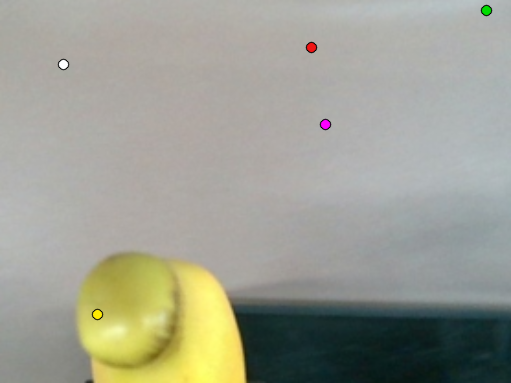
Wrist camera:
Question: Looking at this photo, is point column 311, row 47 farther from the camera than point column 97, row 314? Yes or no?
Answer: yes

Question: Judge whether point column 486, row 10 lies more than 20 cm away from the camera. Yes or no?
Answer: yes

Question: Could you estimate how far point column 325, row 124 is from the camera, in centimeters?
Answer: 35.8 cm

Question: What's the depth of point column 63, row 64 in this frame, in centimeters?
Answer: 33.7 cm

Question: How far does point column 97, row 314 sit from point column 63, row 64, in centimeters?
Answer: 26.8 cm

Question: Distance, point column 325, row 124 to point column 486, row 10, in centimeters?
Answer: 13.6 cm

